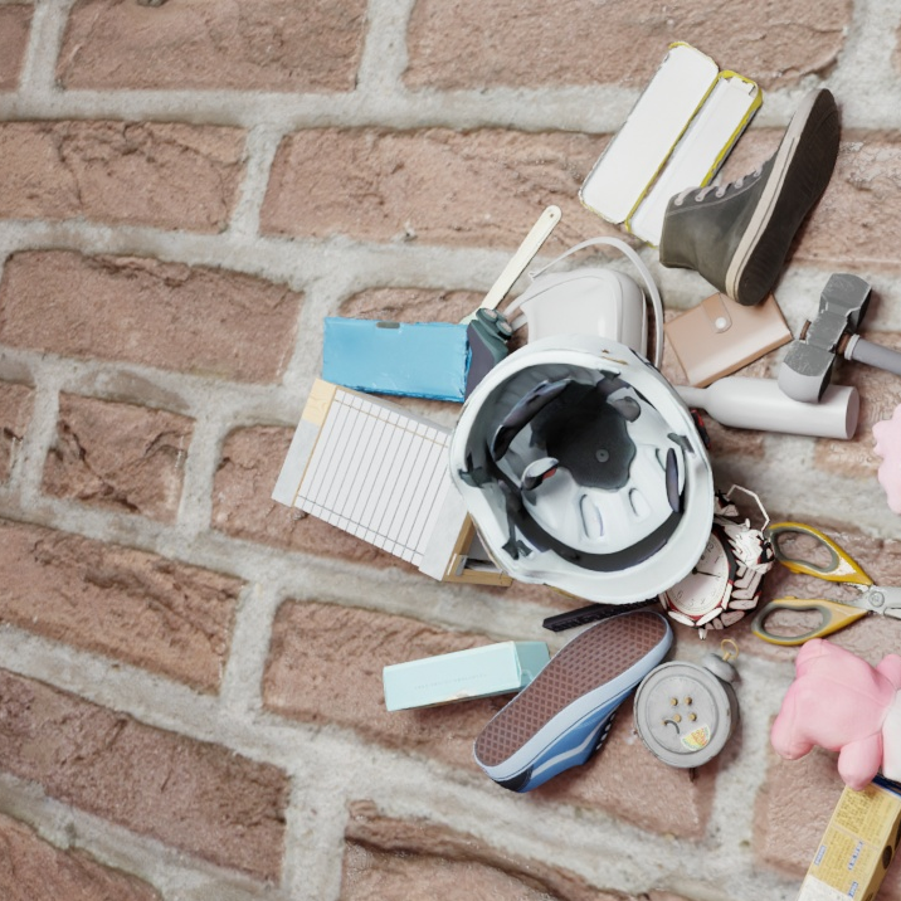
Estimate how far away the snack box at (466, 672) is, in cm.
126.3
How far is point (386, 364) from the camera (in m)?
1.346
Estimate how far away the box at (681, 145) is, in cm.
127.1
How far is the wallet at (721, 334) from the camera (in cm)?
122.1
